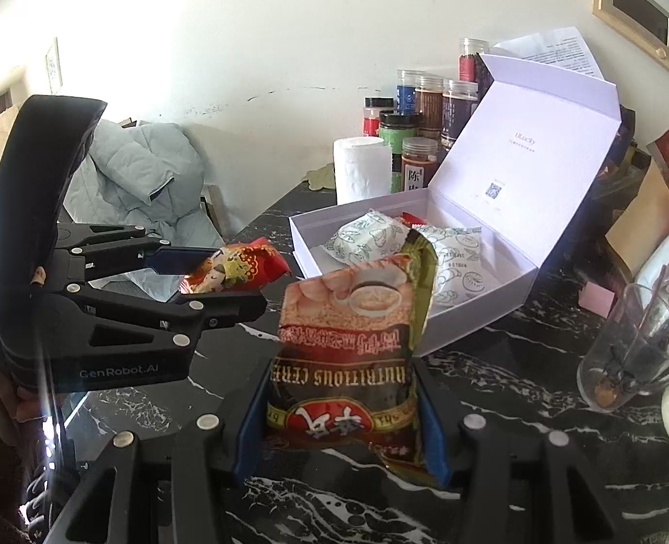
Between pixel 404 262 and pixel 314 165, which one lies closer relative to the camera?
pixel 404 262

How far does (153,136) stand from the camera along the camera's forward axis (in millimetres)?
746

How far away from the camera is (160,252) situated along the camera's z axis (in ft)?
0.529

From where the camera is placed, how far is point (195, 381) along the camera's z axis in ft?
0.872

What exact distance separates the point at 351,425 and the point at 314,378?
19 mm

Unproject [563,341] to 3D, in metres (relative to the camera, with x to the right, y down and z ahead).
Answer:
(0.262, 0.076, 0.262)

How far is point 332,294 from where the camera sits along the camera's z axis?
10.7cm

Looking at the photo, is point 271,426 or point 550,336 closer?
point 271,426

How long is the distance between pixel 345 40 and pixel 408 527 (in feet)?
2.542

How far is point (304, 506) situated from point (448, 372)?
17.5 centimetres

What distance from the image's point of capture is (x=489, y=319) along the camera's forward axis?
0.291 metres

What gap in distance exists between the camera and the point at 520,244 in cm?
30.1

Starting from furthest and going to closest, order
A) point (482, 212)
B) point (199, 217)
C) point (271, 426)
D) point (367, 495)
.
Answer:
point (199, 217) > point (482, 212) > point (367, 495) > point (271, 426)

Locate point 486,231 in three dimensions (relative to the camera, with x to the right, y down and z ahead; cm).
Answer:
(19.3, -5.4, 34.5)

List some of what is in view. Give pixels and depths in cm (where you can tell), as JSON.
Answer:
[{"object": "glass mug", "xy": [643, 343]}, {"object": "brown cereal sachet", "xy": [352, 338], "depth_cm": 9.9}]

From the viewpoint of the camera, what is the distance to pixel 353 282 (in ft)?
0.360

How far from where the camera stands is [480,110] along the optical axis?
37.1 centimetres

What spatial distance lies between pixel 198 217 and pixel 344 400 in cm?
96.7
